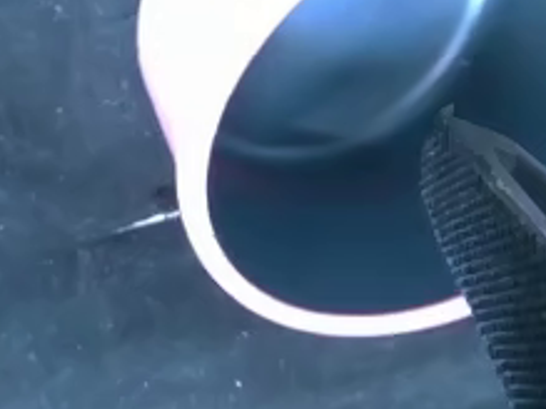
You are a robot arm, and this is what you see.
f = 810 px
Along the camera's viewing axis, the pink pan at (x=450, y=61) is 8 inches out.
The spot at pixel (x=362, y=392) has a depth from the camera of 11 inches.
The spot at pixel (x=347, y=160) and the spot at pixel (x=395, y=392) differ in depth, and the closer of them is the spot at pixel (x=347, y=160).
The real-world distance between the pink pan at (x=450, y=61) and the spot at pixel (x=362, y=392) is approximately 5 inches.
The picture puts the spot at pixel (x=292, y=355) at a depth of 10 inches.
